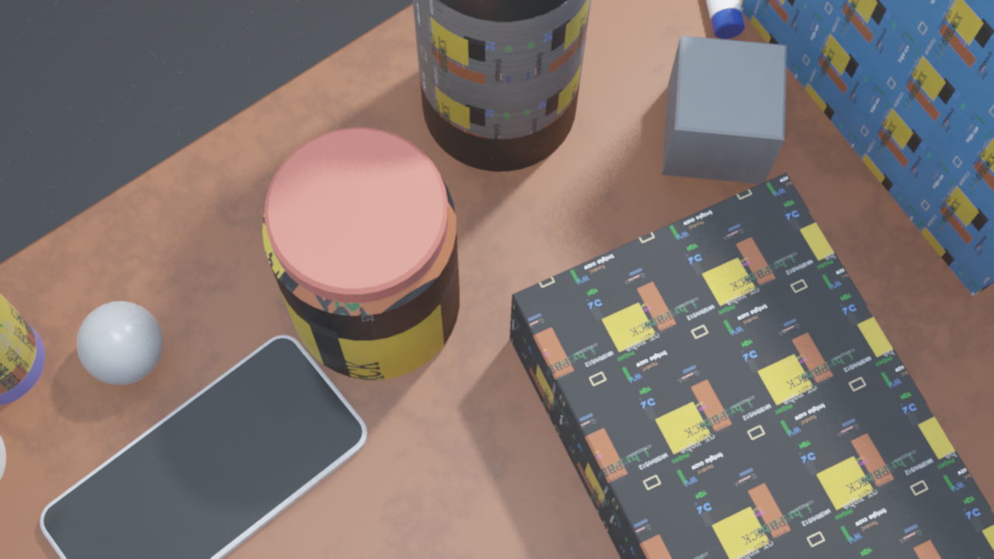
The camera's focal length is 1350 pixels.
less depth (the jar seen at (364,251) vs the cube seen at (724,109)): The jar
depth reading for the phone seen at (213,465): 68 cm
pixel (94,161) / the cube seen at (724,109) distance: 92 cm
